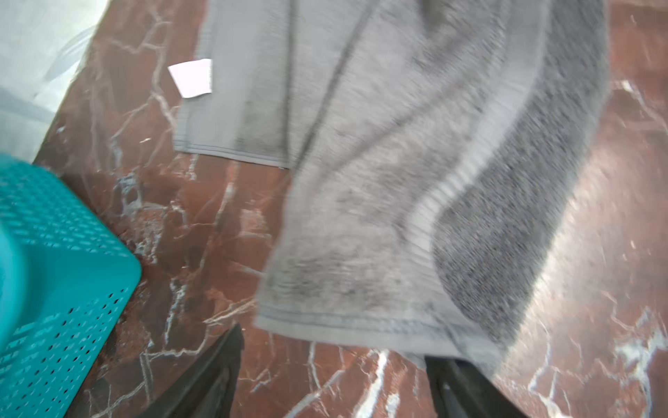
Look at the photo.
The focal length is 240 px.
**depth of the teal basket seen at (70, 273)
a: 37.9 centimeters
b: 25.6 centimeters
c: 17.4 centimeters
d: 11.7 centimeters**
c

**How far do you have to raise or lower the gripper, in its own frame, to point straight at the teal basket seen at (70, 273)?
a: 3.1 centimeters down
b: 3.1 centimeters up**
a

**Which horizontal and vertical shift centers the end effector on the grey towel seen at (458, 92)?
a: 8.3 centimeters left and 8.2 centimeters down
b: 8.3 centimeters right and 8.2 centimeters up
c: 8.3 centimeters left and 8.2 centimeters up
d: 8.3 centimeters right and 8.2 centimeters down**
b

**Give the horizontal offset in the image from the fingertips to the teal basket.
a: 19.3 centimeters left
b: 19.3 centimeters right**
a

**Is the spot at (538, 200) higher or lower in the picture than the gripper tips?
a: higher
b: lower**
a

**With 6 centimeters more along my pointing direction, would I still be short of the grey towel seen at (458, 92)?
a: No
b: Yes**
b

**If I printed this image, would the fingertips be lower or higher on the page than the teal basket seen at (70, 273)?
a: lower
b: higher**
a

